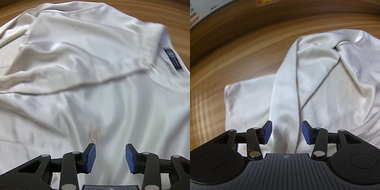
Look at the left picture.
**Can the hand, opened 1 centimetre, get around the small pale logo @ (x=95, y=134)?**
No

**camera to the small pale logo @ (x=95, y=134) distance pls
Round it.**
About 21 centimetres

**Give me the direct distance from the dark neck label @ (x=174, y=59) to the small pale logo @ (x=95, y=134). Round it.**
About 21 centimetres

